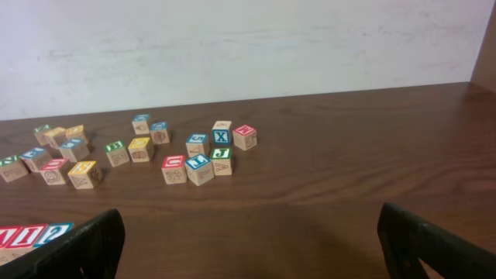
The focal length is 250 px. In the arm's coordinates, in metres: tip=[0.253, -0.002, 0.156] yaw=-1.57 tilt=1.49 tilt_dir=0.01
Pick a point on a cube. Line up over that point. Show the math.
Cube: at (198, 163)
Spot straight below the gripper: below the image
Offset right in the image ≈ -0.079 m
Offset up in the image ≈ 0.227 m
Image right, in the arm's axes = (cos(yaw), sin(yaw)) = (cos(-1.57), sin(-1.57)) = (0.001, -1.000)
Image up, in the arm's axes = (-sin(yaw), cos(yaw)) = (1.000, 0.001)
Move = offset right · image right + offset up · image up = -0.079 · (0.001, -1.000) + 0.227 · (1.000, 0.001) = (0.227, 0.079) m
Target = tip + move = (0.253, -0.002) + (0.227, 0.079) = (0.480, 0.077) m
Length of the move = √(0.227² + 0.079²) = 0.240 m
Lined up to begin with (within 0.02 m)? 0.240 ≥ 0.02, so no
